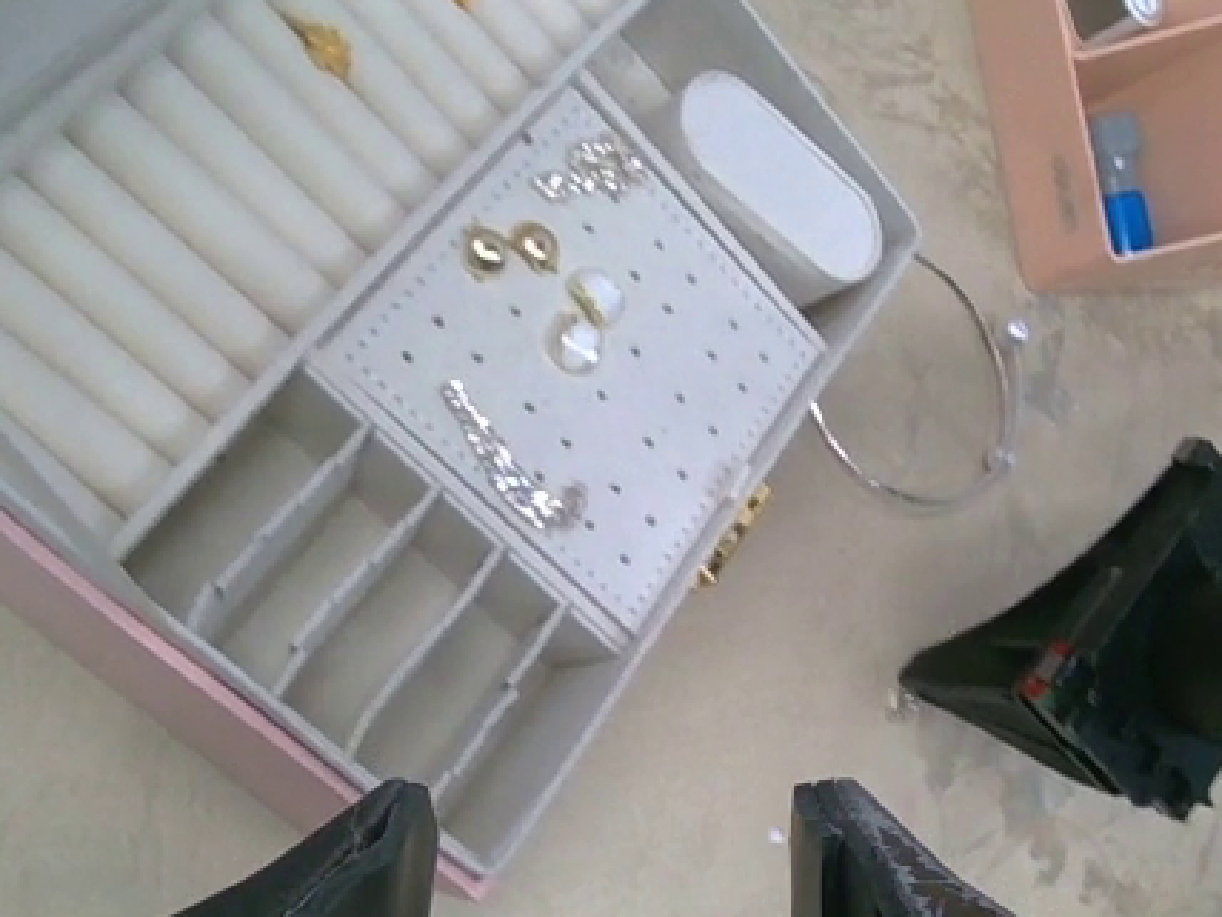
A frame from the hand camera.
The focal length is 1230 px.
Operator: Compared with the silvery sparkly strip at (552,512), is the lid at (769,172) further right or left in the photo? Answer in JSON.
Robot: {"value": "right"}
Operator: In the image, going from the silvery sparkly strip to the lid, is the direction up or down? Answer in JSON.
Robot: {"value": "up"}
